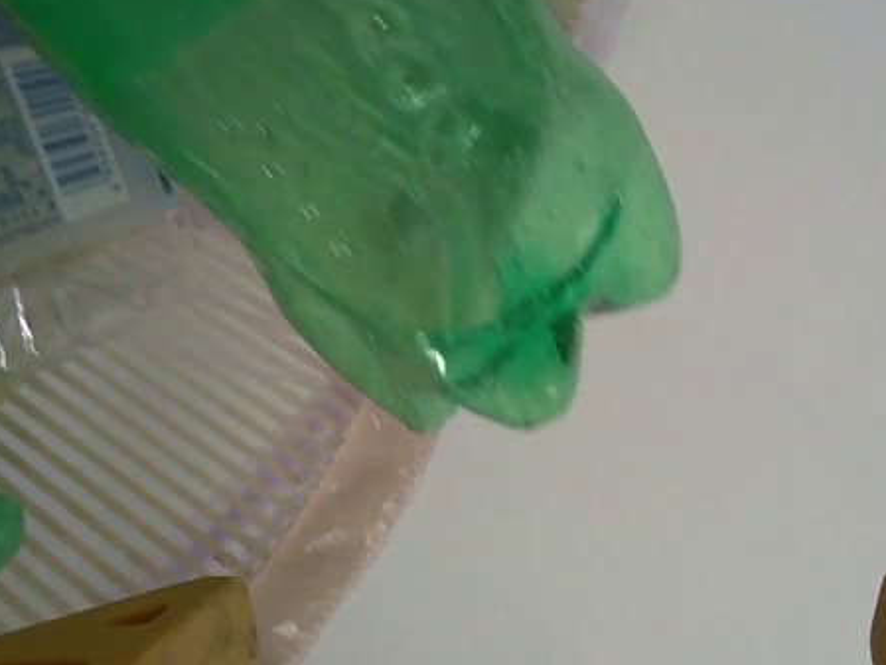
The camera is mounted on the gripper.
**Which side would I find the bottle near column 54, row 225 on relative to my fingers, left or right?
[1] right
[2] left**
2

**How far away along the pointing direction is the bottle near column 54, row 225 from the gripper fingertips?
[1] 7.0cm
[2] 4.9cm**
1

